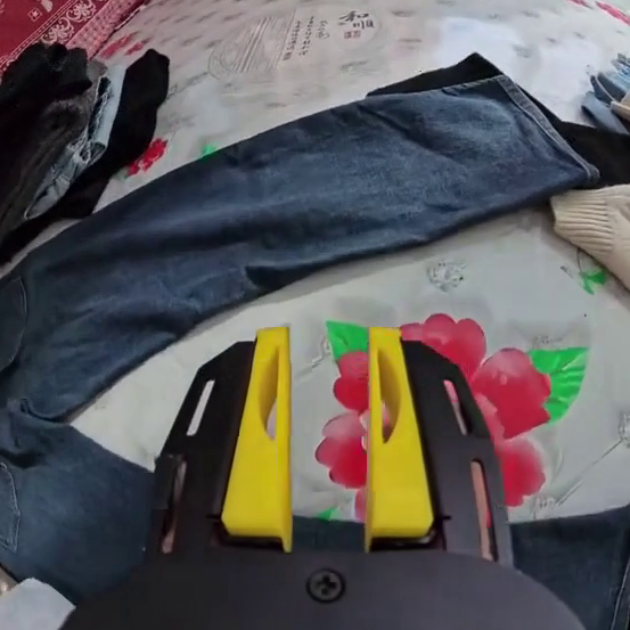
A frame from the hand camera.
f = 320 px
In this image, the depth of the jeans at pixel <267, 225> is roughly 48.5 centimeters.
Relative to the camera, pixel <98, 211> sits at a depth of 57.9 centimeters.
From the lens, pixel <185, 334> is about 47.8 centimeters away.
